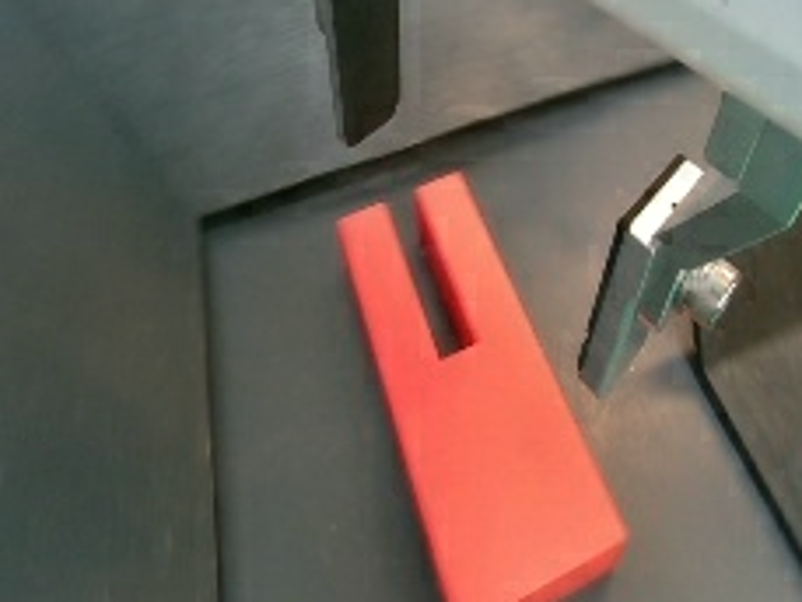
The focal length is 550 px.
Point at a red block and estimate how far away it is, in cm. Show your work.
Pixel: (516, 509)
Edges: (401, 436), (551, 375)
Apparent size = √((551 − 401)² + (436 − 375)²) = 162 px
Real size ≈ 6.0 cm
Depth = focal length × real size ÷ apparent size = 550 × 6.0 ÷ 162 = 20.4 cm
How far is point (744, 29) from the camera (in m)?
0.061
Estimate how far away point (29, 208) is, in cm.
21.3
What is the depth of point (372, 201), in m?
0.297
